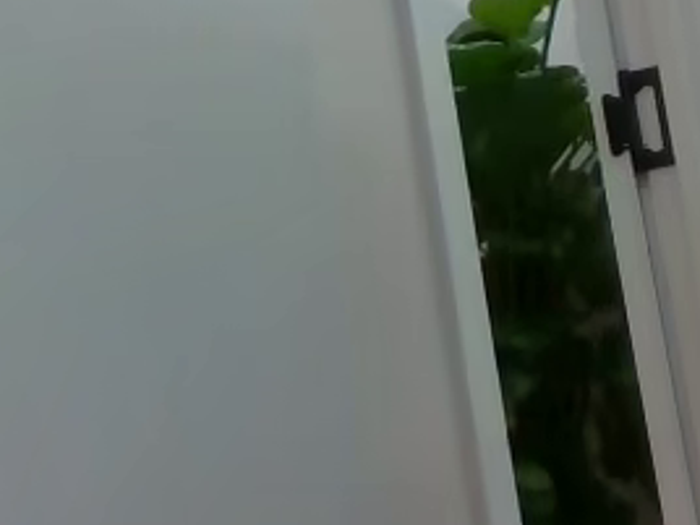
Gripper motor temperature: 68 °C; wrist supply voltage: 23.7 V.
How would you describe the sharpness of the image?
The image is rather soft and lacks fine detail.

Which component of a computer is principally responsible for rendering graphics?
The graphics processing unit

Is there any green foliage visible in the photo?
Yes, green foliage is visible.

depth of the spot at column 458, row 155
approx. 116.3 cm

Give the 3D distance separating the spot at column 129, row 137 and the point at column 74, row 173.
approx. 5.2 cm

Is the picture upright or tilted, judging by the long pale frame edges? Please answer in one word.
Tilted

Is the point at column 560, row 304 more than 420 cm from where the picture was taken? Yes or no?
no

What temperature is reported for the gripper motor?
The gripper motor temperature is reported as 68 °C.

